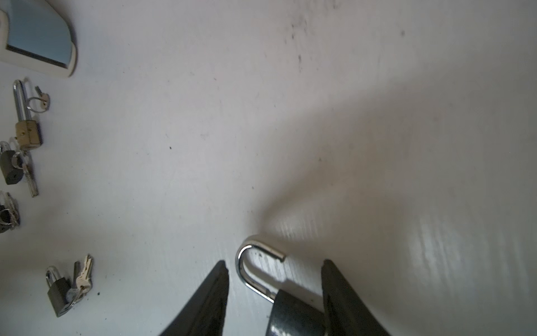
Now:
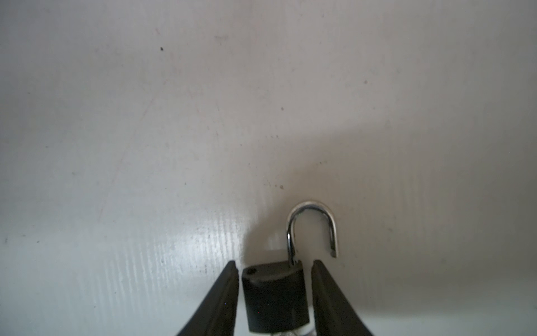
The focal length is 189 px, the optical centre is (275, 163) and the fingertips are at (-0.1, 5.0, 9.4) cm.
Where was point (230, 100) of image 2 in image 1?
[215, 182]
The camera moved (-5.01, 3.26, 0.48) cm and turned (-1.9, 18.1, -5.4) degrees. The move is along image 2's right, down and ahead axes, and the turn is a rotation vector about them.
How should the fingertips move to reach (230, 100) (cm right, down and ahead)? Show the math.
Match in image 1: (215, 182)
Lens distortion: small
Corrected for the turn = (215, 182) rotated by (1.9, -18.1, 5.4) degrees = (138, 169)
Parallax in x = 138 − 230 = -92 px
Pixels from centre = 138 − 275 = -137 px
Depth = (focal length × move right − pixels from centre × move ahead) ÷ parallax = (189 × (-5.01) − (-137) × 0.48) ÷ (-92) = (-946.89 − (-65.76)) ÷ (-92) = -881.13 ÷ (-92) = 9.6 cm
Right of the camera ≈ -2.3 cm
Down from the camera ≈ -3.0 cm
Offset = (right, down, depth) − fingertips = (-2.3, -3.0, 9.6) − (-0.1, 5.0, 9.4) = (-2.2, -8.0, 0.2) cm
Between the fingers? no
